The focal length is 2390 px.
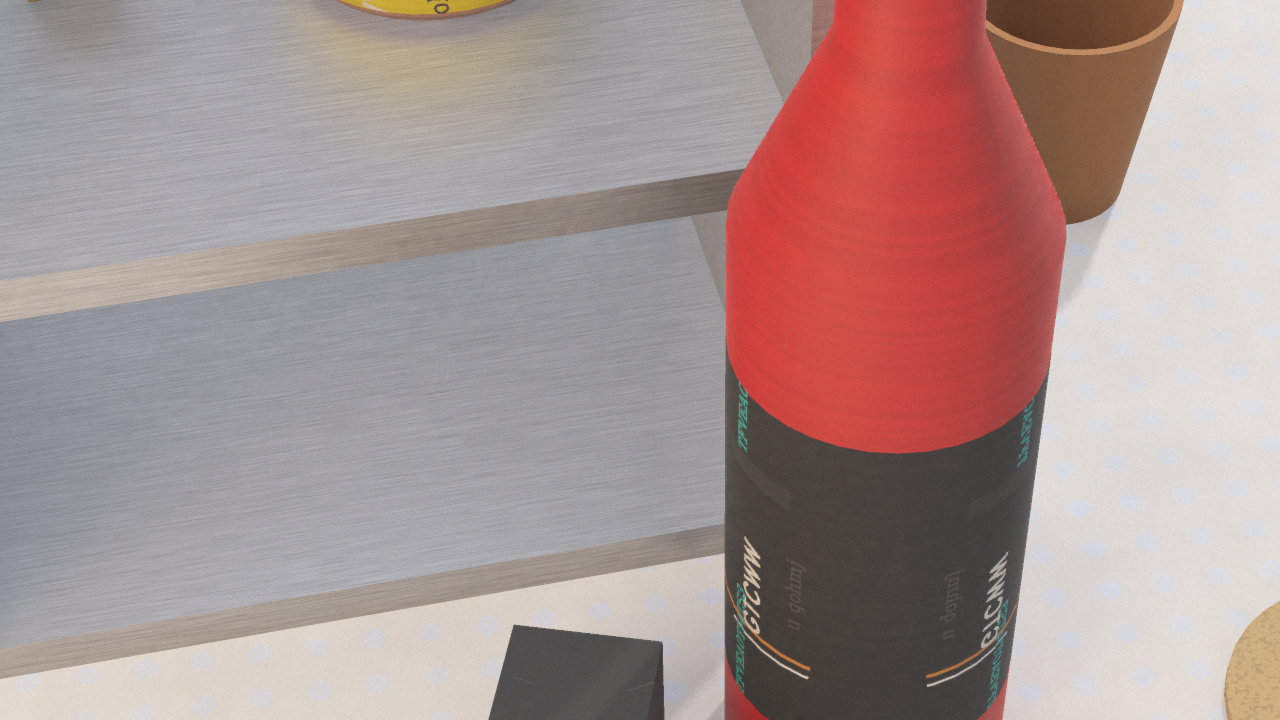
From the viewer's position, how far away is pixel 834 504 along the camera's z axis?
1.799 feet

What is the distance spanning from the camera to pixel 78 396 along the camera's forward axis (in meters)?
0.749

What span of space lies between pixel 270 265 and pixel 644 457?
0.537 feet

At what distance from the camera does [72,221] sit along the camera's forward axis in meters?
0.604

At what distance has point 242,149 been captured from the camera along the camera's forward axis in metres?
0.623

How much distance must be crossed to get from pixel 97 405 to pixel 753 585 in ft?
0.839

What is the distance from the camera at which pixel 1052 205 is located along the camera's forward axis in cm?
52.4

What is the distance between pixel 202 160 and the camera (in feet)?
2.036

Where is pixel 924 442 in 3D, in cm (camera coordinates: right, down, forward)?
(6.3, 1.8, 53.1)

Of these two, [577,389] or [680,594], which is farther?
[577,389]

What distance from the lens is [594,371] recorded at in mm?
753

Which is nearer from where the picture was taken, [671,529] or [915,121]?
[915,121]

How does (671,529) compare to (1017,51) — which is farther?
(1017,51)

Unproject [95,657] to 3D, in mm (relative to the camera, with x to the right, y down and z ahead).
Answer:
(-157, 86, 687)

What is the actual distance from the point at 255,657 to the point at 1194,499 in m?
0.285

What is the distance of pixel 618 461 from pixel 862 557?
17.7 centimetres

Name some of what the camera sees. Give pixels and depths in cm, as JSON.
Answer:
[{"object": "cup", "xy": [1083, 87], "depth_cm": 76.7}]

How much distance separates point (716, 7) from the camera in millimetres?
665
